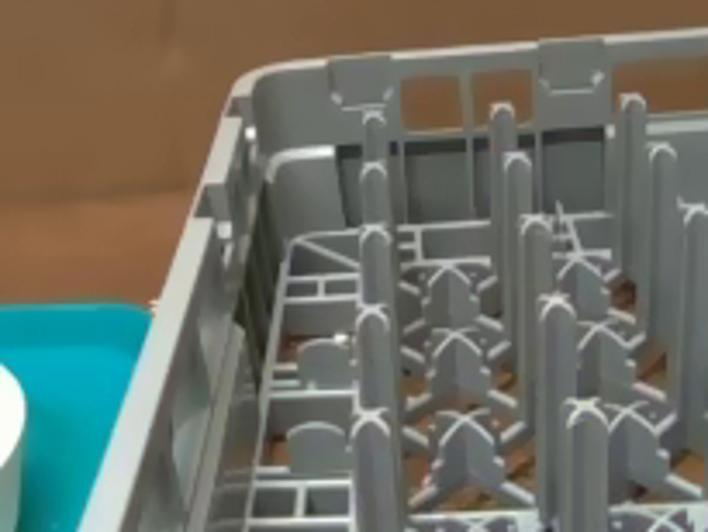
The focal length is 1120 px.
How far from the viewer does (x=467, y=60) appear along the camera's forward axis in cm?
50.0

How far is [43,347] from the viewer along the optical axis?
49.5cm

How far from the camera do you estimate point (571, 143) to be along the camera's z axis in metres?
0.52

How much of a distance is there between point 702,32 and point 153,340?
30.1 centimetres

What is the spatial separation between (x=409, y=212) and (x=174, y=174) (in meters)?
0.17

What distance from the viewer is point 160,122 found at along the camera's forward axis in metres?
0.63

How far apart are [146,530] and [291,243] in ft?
0.88

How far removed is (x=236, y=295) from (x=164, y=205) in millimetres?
252

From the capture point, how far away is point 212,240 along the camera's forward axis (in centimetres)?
36.4

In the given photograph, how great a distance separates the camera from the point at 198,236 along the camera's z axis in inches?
14.11

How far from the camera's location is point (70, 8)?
0.61 meters

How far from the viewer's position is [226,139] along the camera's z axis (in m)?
0.43

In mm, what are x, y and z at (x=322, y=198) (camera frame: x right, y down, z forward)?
(-15, -32, 525)

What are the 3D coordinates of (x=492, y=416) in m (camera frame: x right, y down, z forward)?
(0.051, 0.056, 0.426)

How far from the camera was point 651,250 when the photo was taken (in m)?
0.47

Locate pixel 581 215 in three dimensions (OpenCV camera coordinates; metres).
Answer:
(0.106, -0.024, 0.528)

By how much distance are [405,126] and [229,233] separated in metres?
0.17

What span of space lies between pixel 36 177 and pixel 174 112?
0.10 m
